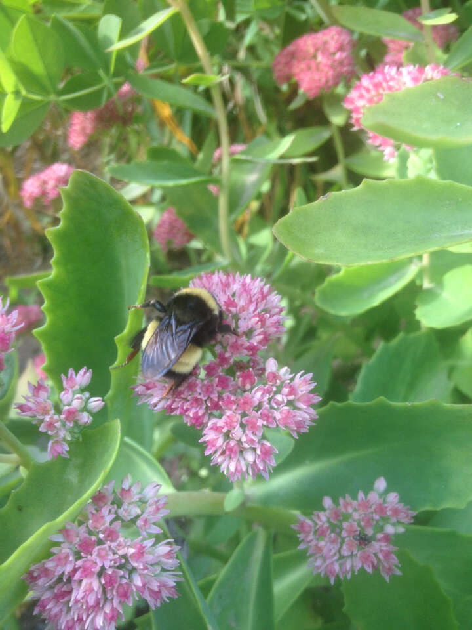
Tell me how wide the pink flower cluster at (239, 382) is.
40 millimeters
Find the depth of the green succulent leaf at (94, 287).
183 millimeters
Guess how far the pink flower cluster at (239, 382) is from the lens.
174 millimeters
